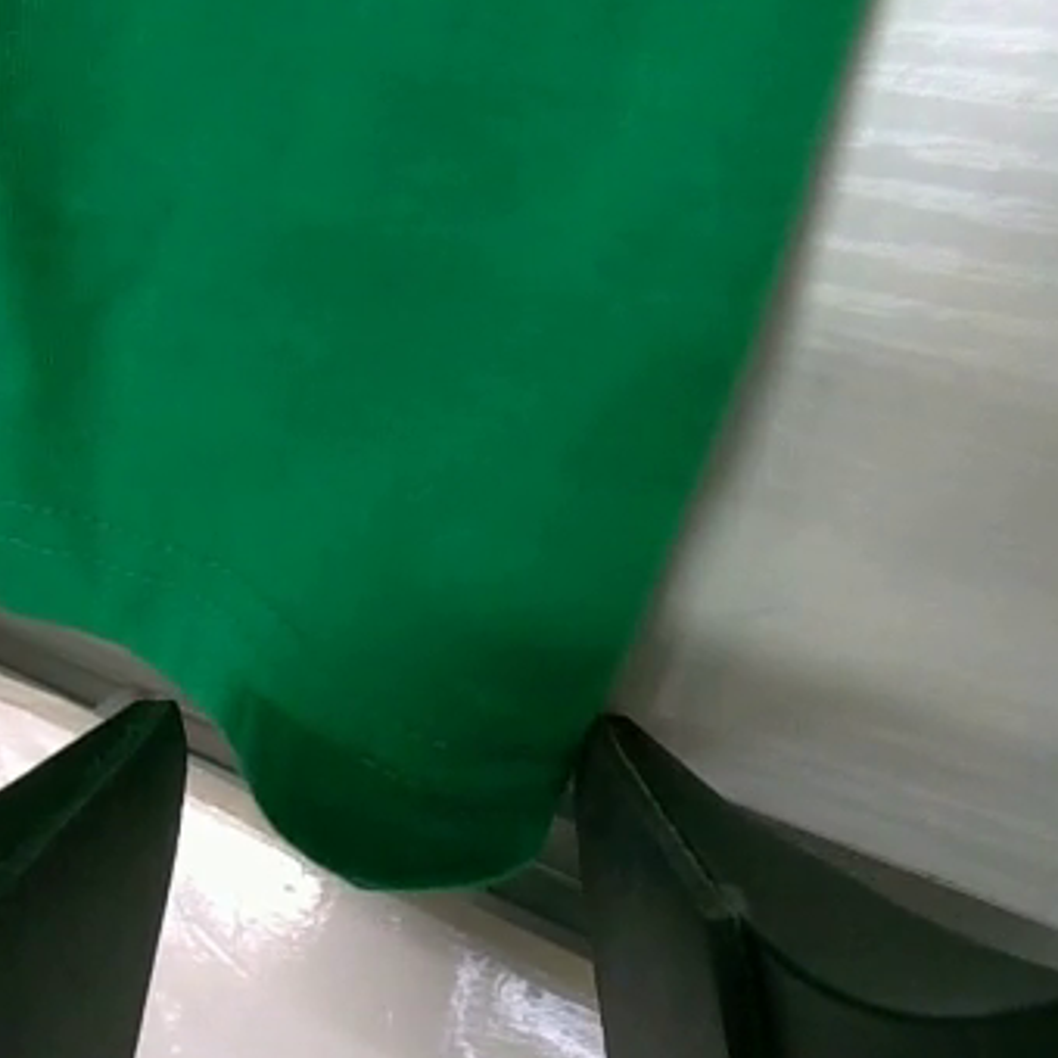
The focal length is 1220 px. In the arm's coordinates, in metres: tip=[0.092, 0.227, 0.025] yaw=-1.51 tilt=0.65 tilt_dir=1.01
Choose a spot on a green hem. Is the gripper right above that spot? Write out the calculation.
Green hem: at (402, 785)
Where the gripper would land: (383, 744)
Gap right in the picture ≈ 0.003 m
Gap up in the picture ≈ -0.005 m
Picture right, in the arm's axes = (cos(yaw), sin(yaw)) = (cos(-1.51), sin(-1.51)) = (0.061, -0.998)
Picture up, in the arm's axes = (-sin(yaw), cos(yaw)) = (0.998, 0.061)
Move = gap right * picture right + gap up * picture up = 0.003 * (0.061, -0.998) + (-0.005) * (0.998, 0.061) = (-0.005, -0.003) m
Goal = tip + move = (0.092, 0.227) + (-0.005, -0.003) = (0.087, 0.224) m
Length of the move = sqrt((-0.005)^2 + (-0.003)^2) = 0.006 m
Lined up (within 0.02 m)? 0.006 < 0.02, so yes
